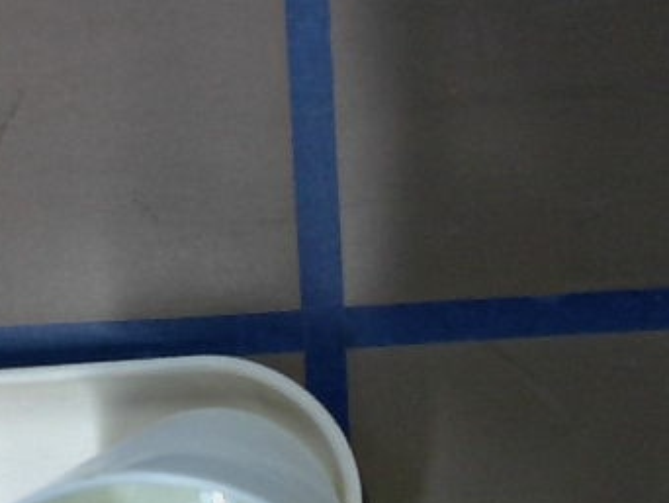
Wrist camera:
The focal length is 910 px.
Pixel <184, 65> is at a depth of 0.207m.
Pixel <104, 417> is at a depth of 0.211m.
Pixel <251, 410> is at a depth of 0.210m.
Pixel <644, 435> is at a depth of 0.214m.
Pixel <668, 386> is at a depth of 0.213m.
Pixel <560, 177> is at a depth of 0.209m.
The segment joining pixel <560, 177> and pixel <644, 435> has a length of 0.065m.
